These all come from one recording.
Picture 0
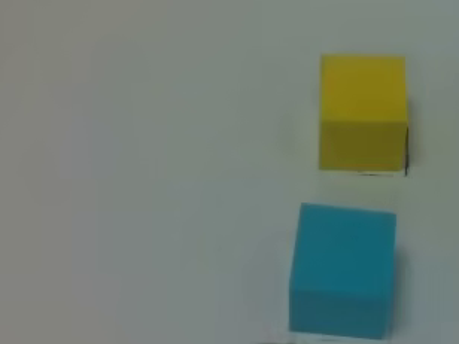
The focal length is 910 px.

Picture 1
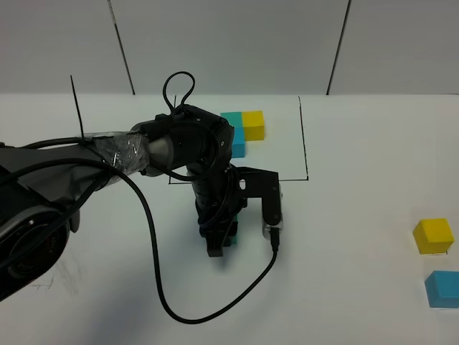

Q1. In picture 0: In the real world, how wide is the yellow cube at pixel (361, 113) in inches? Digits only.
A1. 1.6

